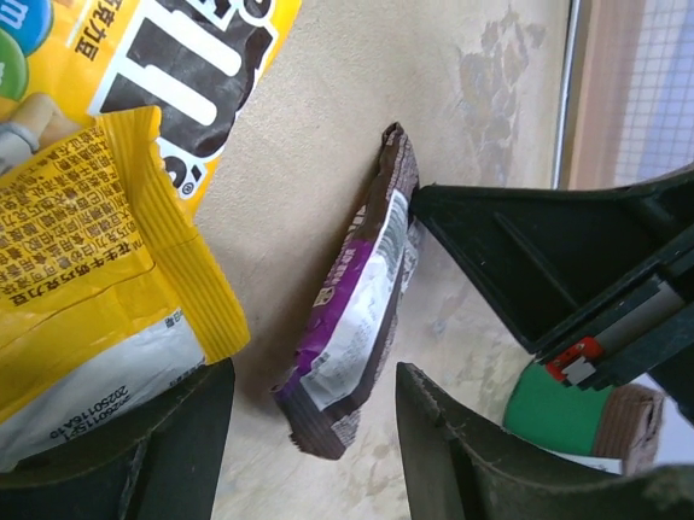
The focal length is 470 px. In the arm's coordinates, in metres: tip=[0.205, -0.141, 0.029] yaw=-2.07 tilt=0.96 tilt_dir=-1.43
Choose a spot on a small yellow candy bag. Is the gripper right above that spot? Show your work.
Small yellow candy bag: at (87, 294)
Spot straight below the gripper: (312, 371)
Error right in the picture: about -0.064 m
Error up in the picture: about 0.042 m
Picture right, in the arm's axes = (cos(yaw), sin(yaw)) = (cos(-2.07), sin(-2.07)) = (-0.479, -0.878)
Picture up, in the arm's axes = (-sin(yaw), cos(yaw)) = (0.878, -0.479)
Move = error right * picture right + error up * picture up = -0.064 * (-0.479, -0.878) + 0.042 * (0.878, -0.479) = (0.068, 0.036) m
Target = tip + move = (0.205, -0.141) + (0.068, 0.036) = (0.273, -0.105) m
Distance to move = sqrt(0.068^2 + 0.036^2) = 0.077 m
Lined up (within 0.02 m)? 0.077 >= 0.02, so no
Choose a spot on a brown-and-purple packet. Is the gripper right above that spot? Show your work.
Brown-and-purple packet: at (348, 334)
Spot straight below the gripper: (312, 371)
Error right in the picture: about 0.007 m
Error up in the picture: about 0.013 m
Picture right, in the arm's axes = (cos(yaw), sin(yaw)) = (cos(-2.07), sin(-2.07)) = (-0.479, -0.878)
Picture up, in the arm's axes = (-sin(yaw), cos(yaw)) = (0.878, -0.479)
Move = error right * picture right + error up * picture up = 0.007 * (-0.479, -0.878) + 0.013 * (0.878, -0.479) = (0.008, -0.012) m
Target = tip + move = (0.205, -0.141) + (0.008, -0.012) = (0.213, -0.153) m
Distance to move = sqrt(0.008^2 + (-0.012)^2) = 0.014 m
Lined up (within 0.02 m)? 0.014 < 0.02, so yes
